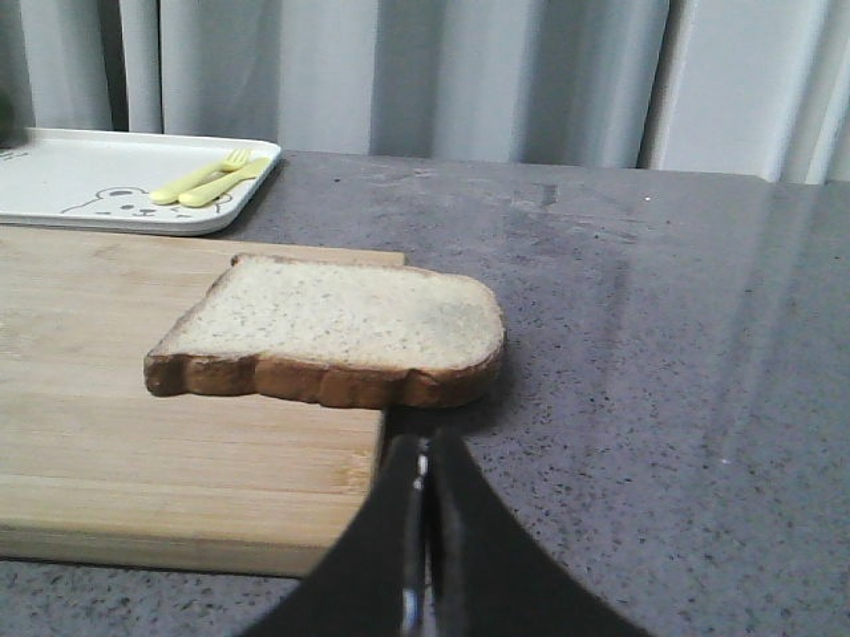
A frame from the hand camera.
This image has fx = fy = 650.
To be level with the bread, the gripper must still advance 14.9 cm.
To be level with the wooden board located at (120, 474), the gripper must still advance 8.1 cm.
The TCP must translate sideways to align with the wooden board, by 10.0 cm left.
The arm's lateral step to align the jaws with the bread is 2.4 cm left.
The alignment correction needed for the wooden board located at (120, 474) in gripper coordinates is 10.0 cm left and 5.5 cm down.
